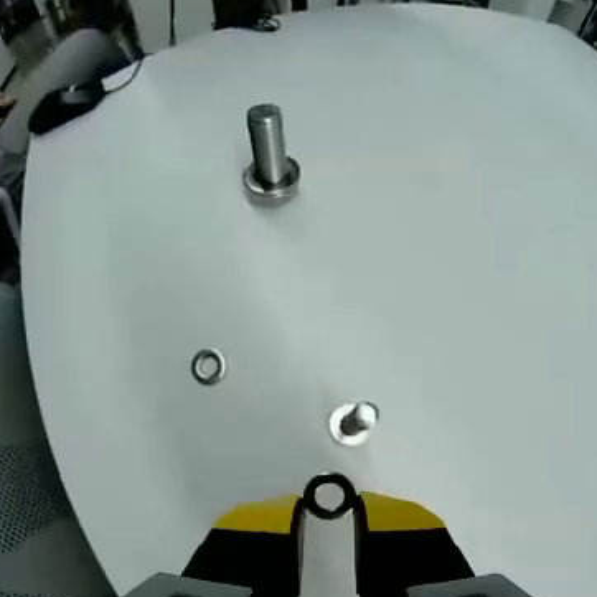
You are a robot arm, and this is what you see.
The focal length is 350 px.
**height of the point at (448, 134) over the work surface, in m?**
about 0.000m

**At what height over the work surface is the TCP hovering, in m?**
about 0.039m

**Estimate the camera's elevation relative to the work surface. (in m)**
about 0.178m

